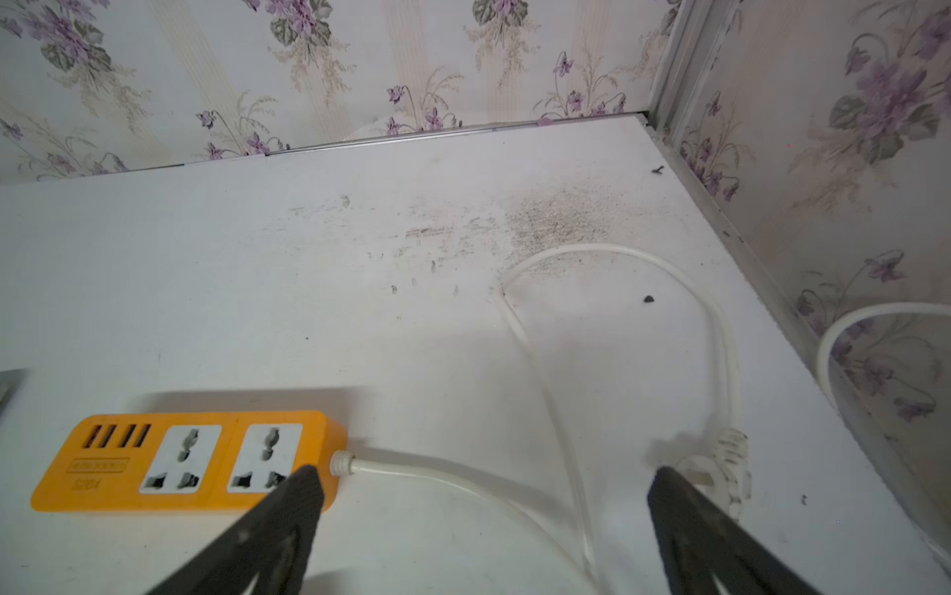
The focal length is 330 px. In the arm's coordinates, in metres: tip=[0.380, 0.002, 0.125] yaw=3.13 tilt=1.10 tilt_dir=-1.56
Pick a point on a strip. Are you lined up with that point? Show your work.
Strip: at (118, 464)
Where the gripper would land if it went straight down: (487, 525)
Gap right in the image ≈ -0.213 m
Gap up in the image ≈ 0.025 m
Image right, in the arm's axes = (cos(yaw), sin(yaw)) = (cos(3.13), sin(3.13)) = (-1.000, 0.012)
Image up, in the arm's axes = (-sin(yaw), cos(yaw)) = (-0.012, -1.000)
Move = gap right · image right + gap up · image up = -0.213 · (-1.000, 0.012) + 0.025 · (-0.012, -1.000) = (0.213, -0.028) m
New position = tip + move = (0.380, 0.002) + (0.213, -0.028) = (0.593, -0.026) m
Distance to move = √(0.213² + (-0.028)²) = 0.215 m
Lined up (within 0.02 m)? 0.215 ≥ 0.02, so no
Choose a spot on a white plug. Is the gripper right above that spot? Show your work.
White plug: at (721, 469)
Where the gripper would land if it went straight down: (487, 525)
Gap right in the image ≈ 0.132 m
Gap up in the image ≈ 0.024 m
Image right, in the arm's axes = (cos(yaw), sin(yaw)) = (cos(3.13), sin(3.13)) = (-1.000, 0.012)
Image up, in the arm's axes = (-sin(yaw), cos(yaw)) = (-0.012, -1.000)
Move = gap right · image right + gap up · image up = 0.132 · (-1.000, 0.012) + 0.024 · (-0.012, -1.000) = (-0.132, -0.022) m
New position = tip + move = (0.380, 0.002) + (-0.132, -0.022) = (0.248, -0.020) m
Distance to move = √((-0.132)² + (-0.022)²) = 0.134 m
Lined up (within 0.02 m)? 0.134 ≥ 0.02, so no
